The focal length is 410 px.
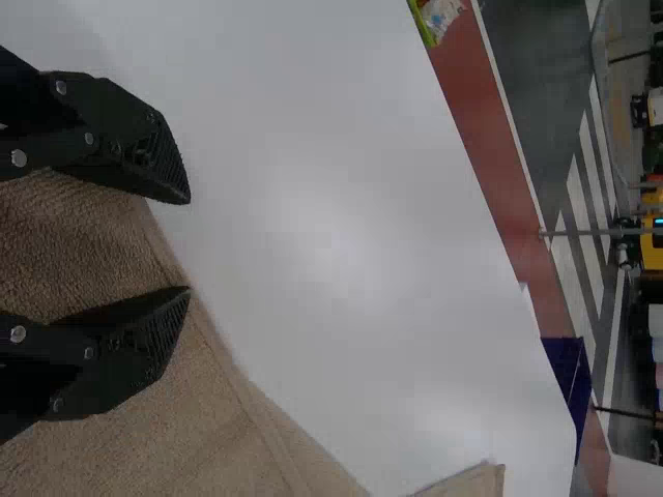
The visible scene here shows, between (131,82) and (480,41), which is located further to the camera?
(480,41)

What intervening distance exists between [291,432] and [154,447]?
0.309 ft

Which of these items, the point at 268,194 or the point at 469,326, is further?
the point at 469,326

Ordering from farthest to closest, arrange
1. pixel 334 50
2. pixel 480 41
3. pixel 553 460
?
pixel 480 41 → pixel 553 460 → pixel 334 50

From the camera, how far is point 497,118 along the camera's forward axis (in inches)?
109.94

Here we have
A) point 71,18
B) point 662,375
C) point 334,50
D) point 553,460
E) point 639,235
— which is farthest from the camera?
point 662,375

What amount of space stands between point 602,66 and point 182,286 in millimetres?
6952

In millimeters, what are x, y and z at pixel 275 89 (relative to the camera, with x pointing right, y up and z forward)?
(-36, 100, 262)

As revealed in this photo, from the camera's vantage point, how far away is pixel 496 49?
280.1 centimetres

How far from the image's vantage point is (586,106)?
5.047 meters

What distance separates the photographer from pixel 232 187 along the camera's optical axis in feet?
0.783

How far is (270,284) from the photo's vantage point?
0.259 metres

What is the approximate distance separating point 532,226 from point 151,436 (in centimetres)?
357.0

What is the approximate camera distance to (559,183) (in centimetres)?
397.3

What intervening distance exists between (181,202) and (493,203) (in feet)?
9.024

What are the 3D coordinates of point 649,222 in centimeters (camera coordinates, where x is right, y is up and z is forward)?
(491.1, 34.7, 621.3)

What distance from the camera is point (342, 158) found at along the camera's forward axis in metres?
0.309

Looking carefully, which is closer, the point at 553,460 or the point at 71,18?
the point at 71,18

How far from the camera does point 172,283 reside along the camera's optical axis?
21.2 cm

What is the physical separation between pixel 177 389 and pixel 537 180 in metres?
3.754

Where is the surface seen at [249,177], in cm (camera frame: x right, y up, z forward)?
(-4.9, 4.1, 24.7)

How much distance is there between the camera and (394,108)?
359mm

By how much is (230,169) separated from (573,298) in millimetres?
4852
